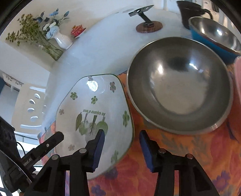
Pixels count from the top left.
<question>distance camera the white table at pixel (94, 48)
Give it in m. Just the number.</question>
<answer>0.322</answer>
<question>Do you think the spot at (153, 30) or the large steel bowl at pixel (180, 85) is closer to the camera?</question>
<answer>large steel bowl at pixel (180, 85)</answer>
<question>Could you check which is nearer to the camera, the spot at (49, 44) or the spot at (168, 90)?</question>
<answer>spot at (168, 90)</answer>
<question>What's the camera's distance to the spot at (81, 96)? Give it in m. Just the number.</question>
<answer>0.194</answer>
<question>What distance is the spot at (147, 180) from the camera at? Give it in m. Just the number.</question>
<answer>0.091</answer>
